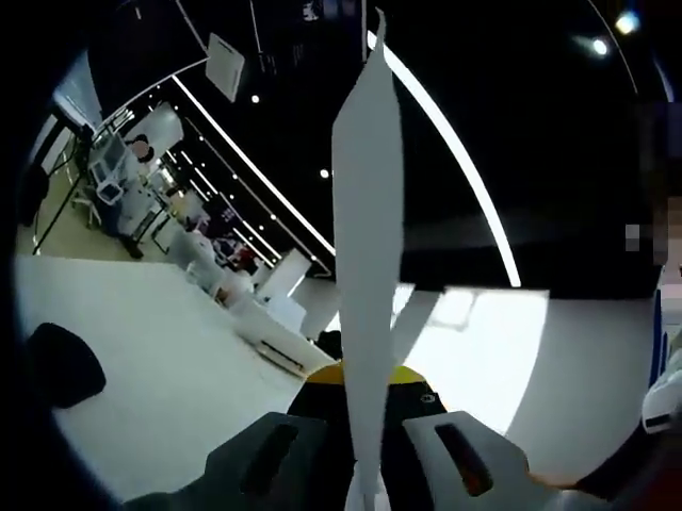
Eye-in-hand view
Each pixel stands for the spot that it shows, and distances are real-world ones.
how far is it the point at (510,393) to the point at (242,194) 689.0 cm
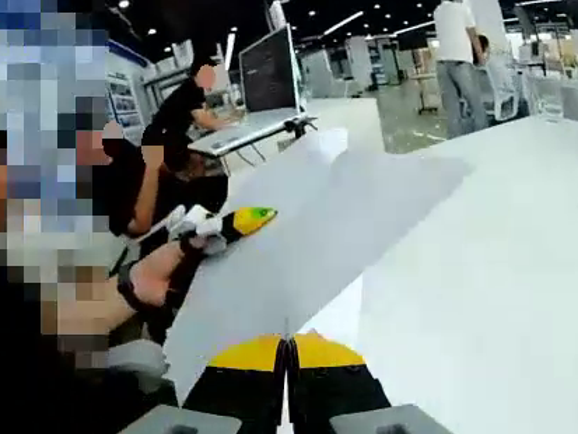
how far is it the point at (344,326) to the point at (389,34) 571.8 cm
